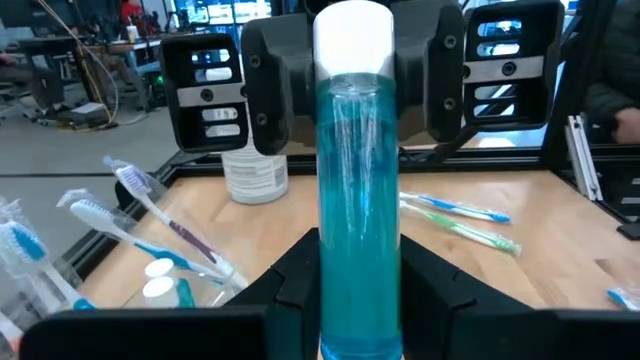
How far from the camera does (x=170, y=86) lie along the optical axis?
6.23 inches

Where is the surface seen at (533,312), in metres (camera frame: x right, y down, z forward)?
(0.026, 0.016, 0.039)

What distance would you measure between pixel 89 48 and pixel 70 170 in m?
1.760

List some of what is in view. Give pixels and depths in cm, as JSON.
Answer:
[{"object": "small teal-filled bottle", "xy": [359, 201], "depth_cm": 7.4}]

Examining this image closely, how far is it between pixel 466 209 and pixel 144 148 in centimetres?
326.1

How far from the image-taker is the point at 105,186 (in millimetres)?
2462

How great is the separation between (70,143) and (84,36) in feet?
4.327

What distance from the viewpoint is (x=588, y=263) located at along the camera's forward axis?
1.274 feet

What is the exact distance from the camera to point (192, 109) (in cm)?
16.7

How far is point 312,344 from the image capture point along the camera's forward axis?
75 mm

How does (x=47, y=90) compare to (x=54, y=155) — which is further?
(x=47, y=90)

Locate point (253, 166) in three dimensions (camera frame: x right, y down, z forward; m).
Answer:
(-0.108, -0.026, 0.507)

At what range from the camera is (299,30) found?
0.426 ft

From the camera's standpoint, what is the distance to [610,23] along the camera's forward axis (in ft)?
1.621

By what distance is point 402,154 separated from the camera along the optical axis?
637 mm

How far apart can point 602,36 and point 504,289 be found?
0.441 m

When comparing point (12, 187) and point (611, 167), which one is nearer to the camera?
point (611, 167)

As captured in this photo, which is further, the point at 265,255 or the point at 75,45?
the point at 75,45
